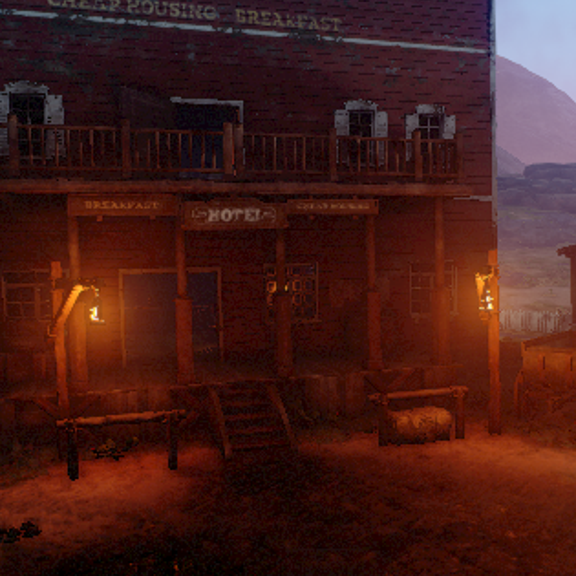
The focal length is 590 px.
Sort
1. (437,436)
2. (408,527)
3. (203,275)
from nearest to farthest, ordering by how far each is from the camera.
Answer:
(408,527) → (437,436) → (203,275)

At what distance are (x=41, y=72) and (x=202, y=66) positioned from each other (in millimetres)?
3649

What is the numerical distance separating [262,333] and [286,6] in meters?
8.17

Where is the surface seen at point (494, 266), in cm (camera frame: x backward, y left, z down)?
(-1070, -374, -38)

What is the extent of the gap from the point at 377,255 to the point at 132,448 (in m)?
8.15

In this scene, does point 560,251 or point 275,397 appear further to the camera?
point 560,251

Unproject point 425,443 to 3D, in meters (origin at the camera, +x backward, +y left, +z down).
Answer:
(-10.38, -2.43, 2.78)

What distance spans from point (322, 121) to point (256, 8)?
3149 millimetres

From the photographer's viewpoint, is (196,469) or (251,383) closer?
(196,469)

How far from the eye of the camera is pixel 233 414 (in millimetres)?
11724

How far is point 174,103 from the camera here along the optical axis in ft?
45.4

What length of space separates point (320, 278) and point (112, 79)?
22.5 ft

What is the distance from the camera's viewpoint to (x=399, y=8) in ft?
51.2

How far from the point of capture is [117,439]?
10830mm

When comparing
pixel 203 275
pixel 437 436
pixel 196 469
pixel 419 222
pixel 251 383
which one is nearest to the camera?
pixel 196 469

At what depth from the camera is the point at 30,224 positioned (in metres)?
13.1

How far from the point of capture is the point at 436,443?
407 inches

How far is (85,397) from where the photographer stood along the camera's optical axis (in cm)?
1091

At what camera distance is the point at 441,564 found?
6011 mm

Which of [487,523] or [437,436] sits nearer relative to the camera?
[487,523]

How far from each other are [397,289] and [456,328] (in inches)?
81.1

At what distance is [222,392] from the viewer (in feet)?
36.7

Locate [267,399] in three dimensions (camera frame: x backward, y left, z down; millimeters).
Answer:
(-11248, 389, 2172)
